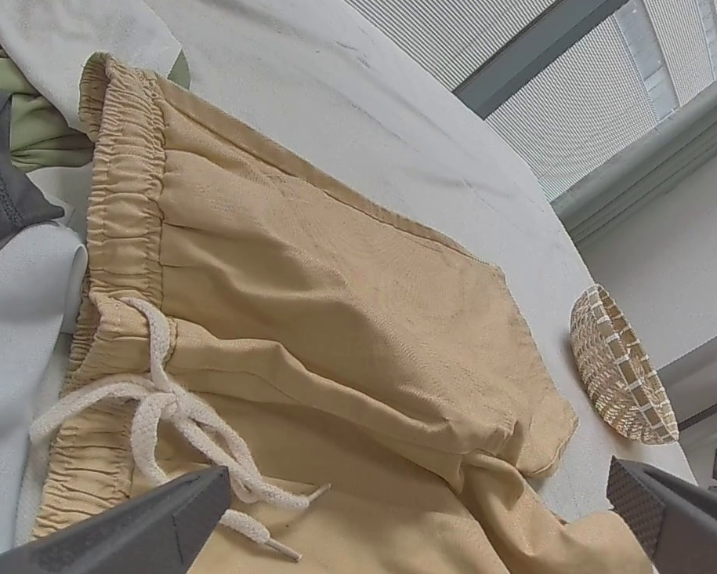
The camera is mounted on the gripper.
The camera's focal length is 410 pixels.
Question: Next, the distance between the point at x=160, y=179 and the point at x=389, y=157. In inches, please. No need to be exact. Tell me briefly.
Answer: The distance from the point at x=160, y=179 to the point at x=389, y=157 is 14 in.

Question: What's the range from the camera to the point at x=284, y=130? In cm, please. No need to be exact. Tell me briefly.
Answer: The point at x=284, y=130 has a depth from the camera of 35 cm.

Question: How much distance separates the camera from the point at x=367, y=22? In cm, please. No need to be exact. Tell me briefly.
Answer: The distance between the lens and the point at x=367, y=22 is 91 cm.

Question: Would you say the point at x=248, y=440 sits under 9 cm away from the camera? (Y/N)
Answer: N.

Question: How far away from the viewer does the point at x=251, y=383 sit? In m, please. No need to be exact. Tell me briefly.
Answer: Along the camera's viewing axis, the point at x=251, y=383 is 0.16 m out.

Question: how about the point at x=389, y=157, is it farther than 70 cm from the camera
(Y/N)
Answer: N.

